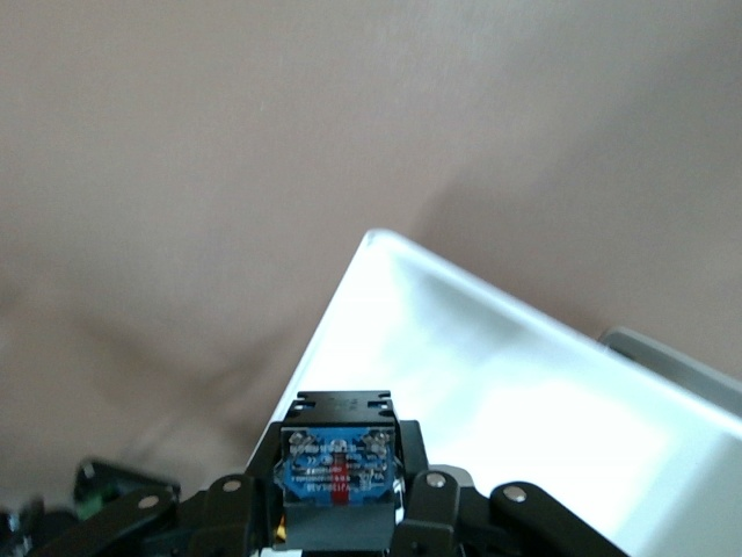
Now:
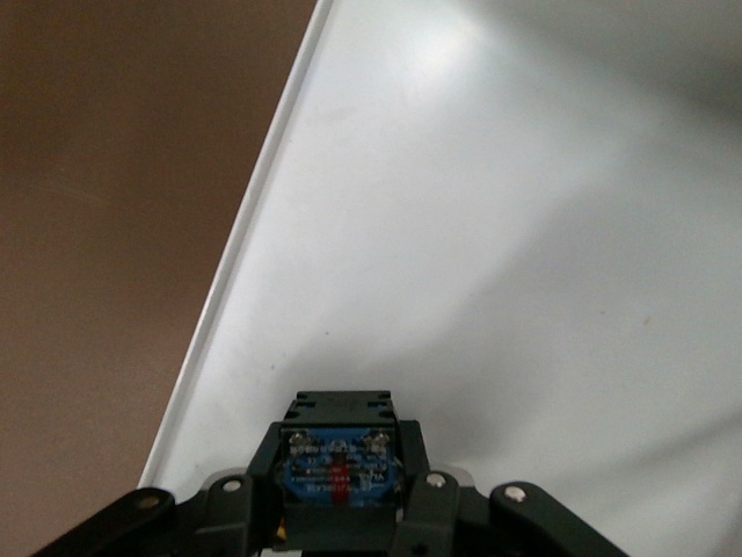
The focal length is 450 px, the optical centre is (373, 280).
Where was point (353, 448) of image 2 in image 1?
moved
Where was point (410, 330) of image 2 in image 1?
hidden
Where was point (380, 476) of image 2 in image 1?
moved
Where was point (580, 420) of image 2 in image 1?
hidden
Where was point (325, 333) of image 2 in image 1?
hidden
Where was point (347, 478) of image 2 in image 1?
moved
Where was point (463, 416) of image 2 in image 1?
hidden
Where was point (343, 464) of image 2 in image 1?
moved
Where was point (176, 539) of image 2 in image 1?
on the gripper
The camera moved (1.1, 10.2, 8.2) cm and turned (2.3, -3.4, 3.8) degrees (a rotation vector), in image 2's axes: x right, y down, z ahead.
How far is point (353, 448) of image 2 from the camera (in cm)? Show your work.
In image 1: it moved, so can't triangulate
Depth by eye ≈ 12.7 cm
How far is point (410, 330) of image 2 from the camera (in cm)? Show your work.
In image 1: hidden, so can't triangulate
Depth by eye ≈ 16.2 cm
